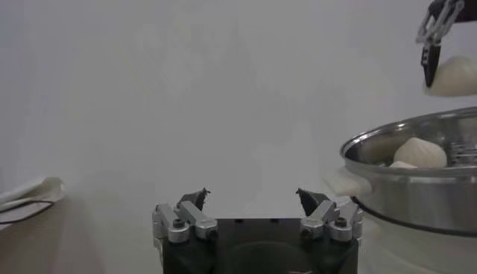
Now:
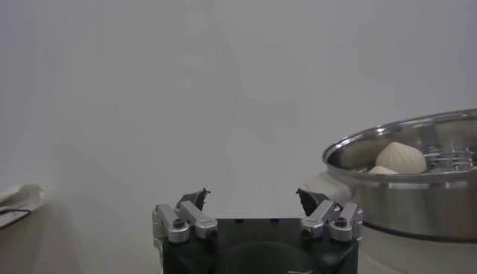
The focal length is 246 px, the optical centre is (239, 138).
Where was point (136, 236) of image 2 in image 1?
[151, 229]
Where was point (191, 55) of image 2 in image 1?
[207, 51]
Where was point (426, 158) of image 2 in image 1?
[447, 154]
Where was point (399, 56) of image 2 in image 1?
[418, 51]
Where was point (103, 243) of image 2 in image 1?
[120, 235]
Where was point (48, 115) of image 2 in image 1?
[68, 110]
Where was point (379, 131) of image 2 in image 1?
[398, 126]
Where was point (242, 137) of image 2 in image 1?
[256, 132]
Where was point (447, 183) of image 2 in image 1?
[472, 177]
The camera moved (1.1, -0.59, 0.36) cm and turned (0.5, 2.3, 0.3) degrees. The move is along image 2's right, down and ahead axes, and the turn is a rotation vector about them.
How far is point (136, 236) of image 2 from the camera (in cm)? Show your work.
Same point in image 1: (151, 229)
Lens distortion: small
Corrected for the turn = (151, 229) rotated by (-0.5, -2.3, -0.3) degrees = (140, 233)
Shift in x = 140 - 136 = 4 px, too small to triangulate
Estimated depth ≈ 65.8 cm
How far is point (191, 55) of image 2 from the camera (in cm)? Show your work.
Same point in image 1: (207, 51)
Lens distortion: small
Corrected for the turn = (207, 51) rotated by (-0.5, -2.3, -0.3) degrees = (197, 53)
Shift in x = 197 - 191 = 6 px, too small to triangulate
Estimated depth ≈ 60.5 cm
